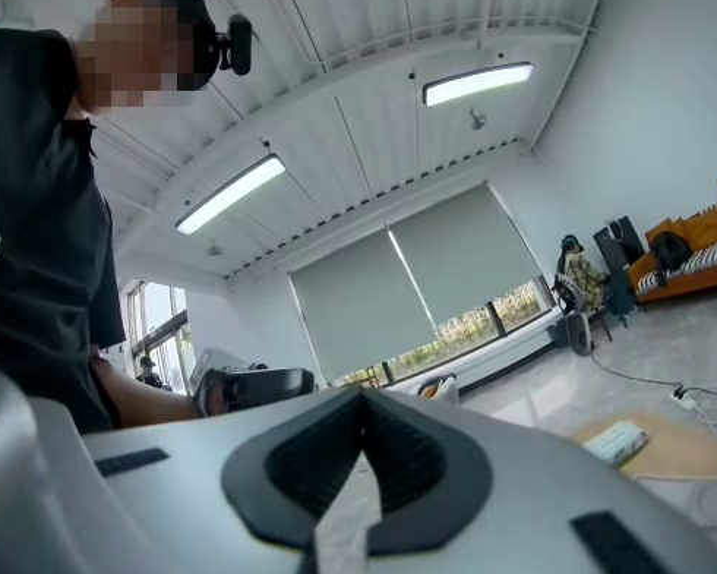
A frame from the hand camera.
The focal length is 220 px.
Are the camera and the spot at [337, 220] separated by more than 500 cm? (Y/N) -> N
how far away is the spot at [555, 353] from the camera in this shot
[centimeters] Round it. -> ~209 cm
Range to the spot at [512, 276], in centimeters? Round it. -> ~270 cm
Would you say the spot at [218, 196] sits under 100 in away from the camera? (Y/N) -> Y
